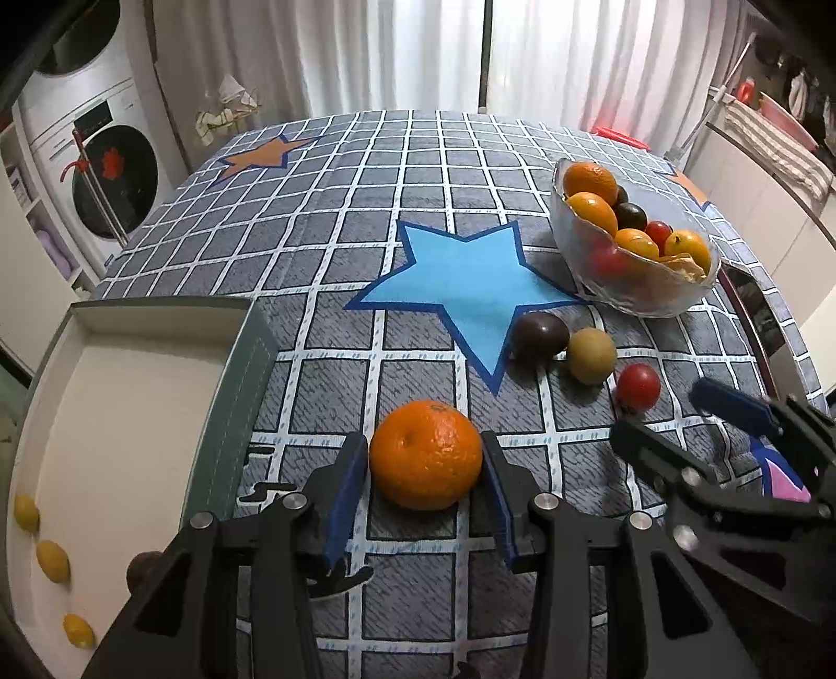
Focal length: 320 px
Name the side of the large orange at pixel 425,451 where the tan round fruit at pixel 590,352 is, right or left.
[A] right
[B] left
A
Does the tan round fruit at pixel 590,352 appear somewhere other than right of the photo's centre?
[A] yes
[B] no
B
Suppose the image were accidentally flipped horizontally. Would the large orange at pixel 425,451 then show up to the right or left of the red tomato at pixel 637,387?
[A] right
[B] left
A
